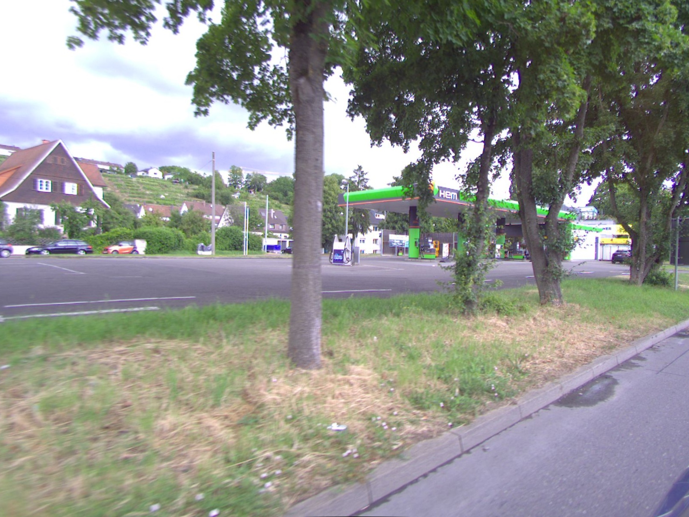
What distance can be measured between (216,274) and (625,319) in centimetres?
1135

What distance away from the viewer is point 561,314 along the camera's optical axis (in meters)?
8.39

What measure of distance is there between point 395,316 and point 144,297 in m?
4.94

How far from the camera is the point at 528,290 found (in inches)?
440

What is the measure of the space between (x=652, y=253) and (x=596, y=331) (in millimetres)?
10412

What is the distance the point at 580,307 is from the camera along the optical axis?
897cm

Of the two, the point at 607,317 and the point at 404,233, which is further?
the point at 404,233

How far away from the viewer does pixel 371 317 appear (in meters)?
6.53

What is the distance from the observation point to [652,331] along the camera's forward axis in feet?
24.9

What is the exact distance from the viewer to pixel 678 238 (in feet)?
48.8

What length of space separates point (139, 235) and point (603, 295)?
46517 millimetres

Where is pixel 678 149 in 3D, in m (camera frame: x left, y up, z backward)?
(-13.03, 4.11, -16.22)

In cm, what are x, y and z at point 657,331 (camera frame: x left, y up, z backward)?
(-571, -128, -762)

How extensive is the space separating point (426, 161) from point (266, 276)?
25.0 feet

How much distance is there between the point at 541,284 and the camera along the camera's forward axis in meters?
9.45

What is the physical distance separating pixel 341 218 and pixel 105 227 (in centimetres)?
3734

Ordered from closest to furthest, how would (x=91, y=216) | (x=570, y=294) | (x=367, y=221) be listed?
(x=570, y=294) < (x=91, y=216) < (x=367, y=221)

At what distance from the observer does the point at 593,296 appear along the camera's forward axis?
1046cm

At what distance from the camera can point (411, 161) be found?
834 cm

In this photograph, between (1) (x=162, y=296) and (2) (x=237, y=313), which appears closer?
(2) (x=237, y=313)

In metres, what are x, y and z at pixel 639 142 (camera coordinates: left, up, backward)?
(-11.88, 4.51, -16.78)

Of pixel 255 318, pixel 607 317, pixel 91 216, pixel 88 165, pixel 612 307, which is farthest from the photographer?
pixel 88 165

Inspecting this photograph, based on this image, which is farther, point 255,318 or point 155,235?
point 155,235
